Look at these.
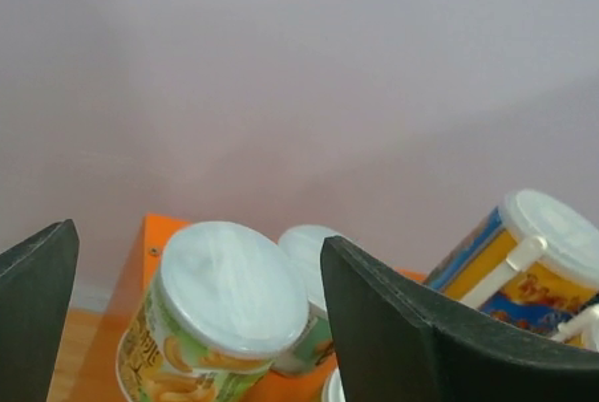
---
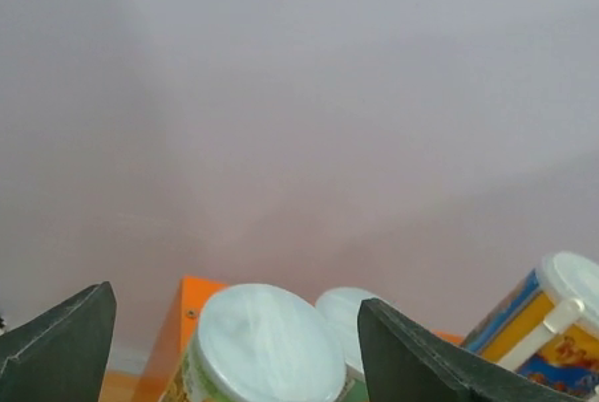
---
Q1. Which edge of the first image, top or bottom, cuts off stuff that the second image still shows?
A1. top

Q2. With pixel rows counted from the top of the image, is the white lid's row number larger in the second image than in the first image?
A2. yes

